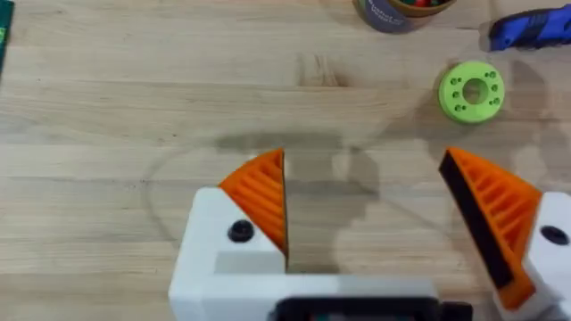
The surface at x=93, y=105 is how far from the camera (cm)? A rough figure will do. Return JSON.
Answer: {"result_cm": 35}
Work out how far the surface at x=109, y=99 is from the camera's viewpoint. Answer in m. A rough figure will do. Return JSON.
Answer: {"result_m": 0.35}
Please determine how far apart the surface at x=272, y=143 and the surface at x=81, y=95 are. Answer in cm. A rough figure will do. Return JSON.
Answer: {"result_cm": 21}
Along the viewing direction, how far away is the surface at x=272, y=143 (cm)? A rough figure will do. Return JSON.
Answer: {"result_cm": 35}
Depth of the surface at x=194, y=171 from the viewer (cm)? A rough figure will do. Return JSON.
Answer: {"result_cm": 35}
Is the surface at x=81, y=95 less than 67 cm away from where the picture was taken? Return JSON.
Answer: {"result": true}
